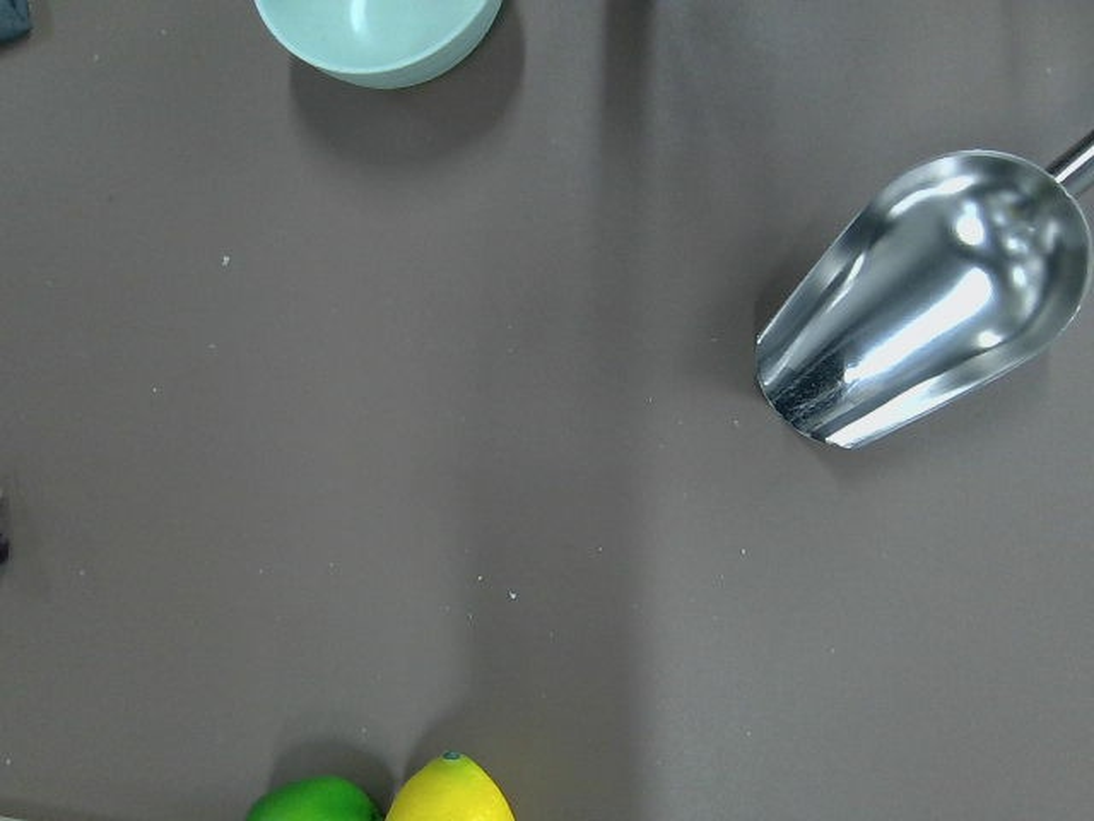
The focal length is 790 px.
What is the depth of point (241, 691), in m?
0.429
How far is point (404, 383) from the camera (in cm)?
42.5
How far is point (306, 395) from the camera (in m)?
0.434
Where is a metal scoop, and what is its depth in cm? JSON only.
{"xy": [959, 272], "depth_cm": 35.5}
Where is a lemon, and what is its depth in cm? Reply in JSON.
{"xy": [450, 787], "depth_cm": 36.5}
